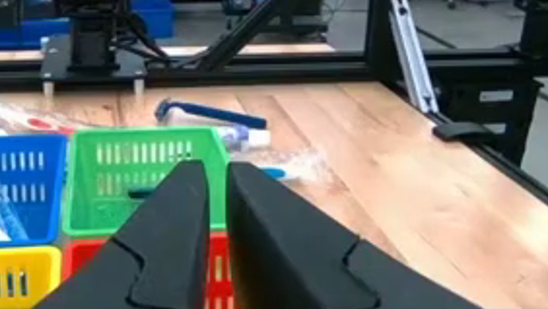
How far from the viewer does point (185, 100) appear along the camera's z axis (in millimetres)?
717

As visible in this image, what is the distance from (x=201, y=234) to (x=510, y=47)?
2.946 feet

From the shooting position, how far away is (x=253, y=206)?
0.089 m

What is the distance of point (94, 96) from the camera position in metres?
0.705

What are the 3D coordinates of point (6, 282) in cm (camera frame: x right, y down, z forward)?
(-14.2, 6.9, 32.3)

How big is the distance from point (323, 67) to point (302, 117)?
145 mm

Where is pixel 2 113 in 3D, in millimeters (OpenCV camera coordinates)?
(-277, -40, 608)

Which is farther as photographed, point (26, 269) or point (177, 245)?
point (26, 269)

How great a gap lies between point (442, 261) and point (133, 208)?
222 mm

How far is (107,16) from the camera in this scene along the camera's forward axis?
710 mm

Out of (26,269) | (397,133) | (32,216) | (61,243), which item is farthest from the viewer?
(397,133)

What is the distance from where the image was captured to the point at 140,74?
72.3cm

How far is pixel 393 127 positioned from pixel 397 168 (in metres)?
0.100

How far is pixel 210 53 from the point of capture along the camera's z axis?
754 mm

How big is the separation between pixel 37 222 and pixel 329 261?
0.415 metres

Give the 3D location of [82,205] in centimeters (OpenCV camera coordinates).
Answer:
(-13.4, 3.6, 43.2)

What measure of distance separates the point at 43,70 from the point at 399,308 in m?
0.714

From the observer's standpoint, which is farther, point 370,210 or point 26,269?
point 370,210

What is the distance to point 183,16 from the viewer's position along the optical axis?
4.044 m

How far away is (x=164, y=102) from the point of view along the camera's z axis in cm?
66.3

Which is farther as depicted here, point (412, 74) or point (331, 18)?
point (331, 18)

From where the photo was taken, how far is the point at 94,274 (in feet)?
0.216

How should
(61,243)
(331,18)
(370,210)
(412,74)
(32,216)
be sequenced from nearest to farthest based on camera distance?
(61,243)
(32,216)
(370,210)
(412,74)
(331,18)
